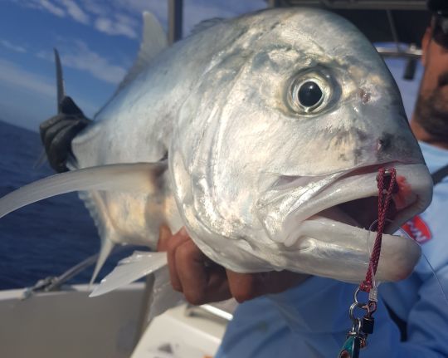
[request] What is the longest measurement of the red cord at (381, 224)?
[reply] roughly 77 millimeters
